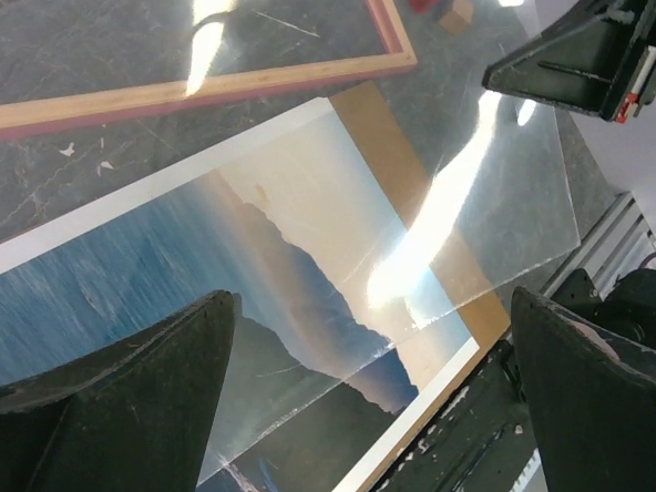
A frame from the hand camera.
If I'm looking through this camera, how far away is pixel x=149, y=283, in mm?
Answer:
Along the camera's viewing axis, pixel x=149, y=283 is 355 mm out.
If I'm looking through this camera, how far away is pixel x=139, y=336, in mm?
Answer:
Along the camera's viewing axis, pixel x=139, y=336 is 109 mm out.
If I'm looking through this camera, how far away is pixel x=451, y=27, in mm?
Answer:
Along the camera's viewing axis, pixel x=451, y=27 is 565 mm out.
